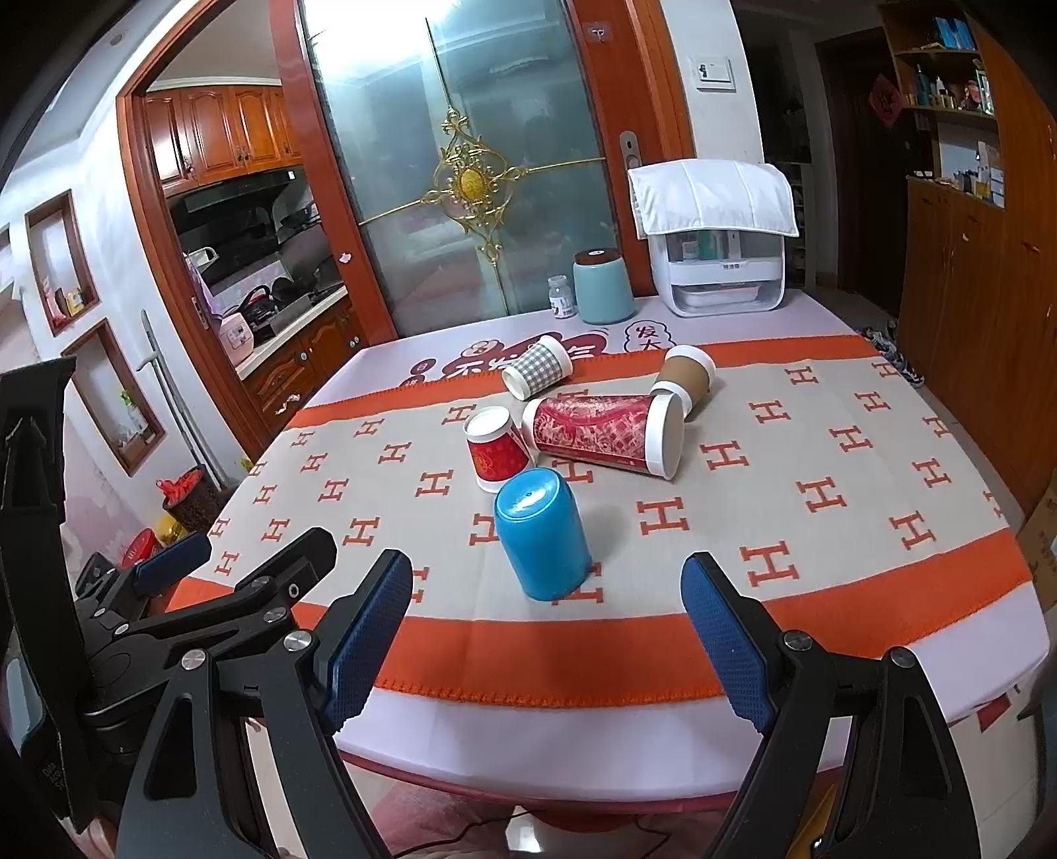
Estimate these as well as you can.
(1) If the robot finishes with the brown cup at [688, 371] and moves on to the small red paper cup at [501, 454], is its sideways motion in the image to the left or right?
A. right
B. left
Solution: B. left
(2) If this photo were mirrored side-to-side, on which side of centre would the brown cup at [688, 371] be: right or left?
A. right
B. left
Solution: B. left
